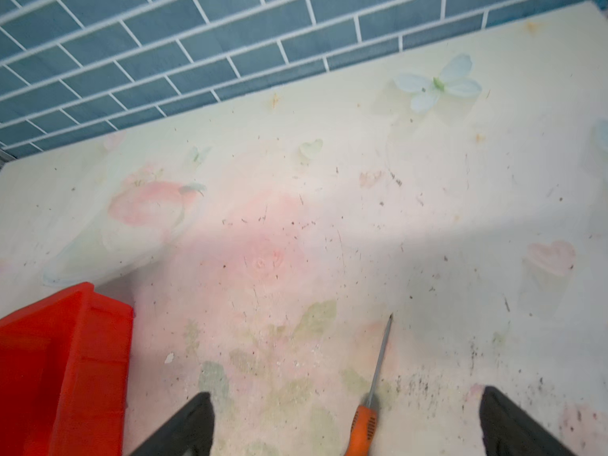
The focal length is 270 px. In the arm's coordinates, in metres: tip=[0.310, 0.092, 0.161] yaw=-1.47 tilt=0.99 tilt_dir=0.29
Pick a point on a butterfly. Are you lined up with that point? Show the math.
Butterfly: at (451, 83)
Where the gripper would land if lowered straight down: (388, 401)
Offset right in the image ≈ 0.115 m
Offset up in the image ≈ 0.351 m
Image right, in the arm's axes = (cos(yaw), sin(yaw)) = (cos(-1.47), sin(-1.47)) = (0.101, -0.995)
Image up, in the arm's axes = (-sin(yaw), cos(yaw)) = (0.995, 0.101)
Move = offset right · image right + offset up · image up = 0.115 · (0.101, -0.995) + 0.351 · (0.995, 0.101) = (0.361, -0.079) m
New position = tip + move = (0.310, 0.092) + (0.361, -0.079) = (0.671, 0.013) m
Length of the move = √(0.361² + (-0.079)²) = 0.370 m
Lined up (within 0.02 m)? 0.370 ≥ 0.02, so no
